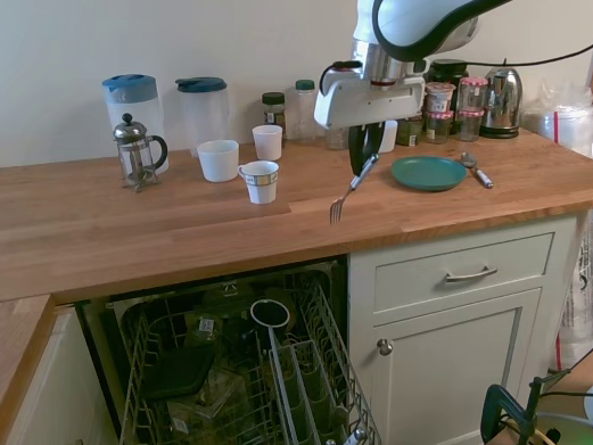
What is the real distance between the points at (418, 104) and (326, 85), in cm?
18.6
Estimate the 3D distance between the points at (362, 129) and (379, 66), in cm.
11.1
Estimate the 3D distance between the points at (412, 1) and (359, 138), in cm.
26.7
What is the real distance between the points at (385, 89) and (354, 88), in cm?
6.3
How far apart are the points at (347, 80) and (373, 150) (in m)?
0.151
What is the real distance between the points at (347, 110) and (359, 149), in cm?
8.4
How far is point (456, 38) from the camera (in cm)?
57.8
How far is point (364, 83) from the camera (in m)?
0.683
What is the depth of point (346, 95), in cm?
67.7
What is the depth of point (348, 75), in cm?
66.7
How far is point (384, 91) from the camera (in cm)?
71.6
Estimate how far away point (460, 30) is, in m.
0.570
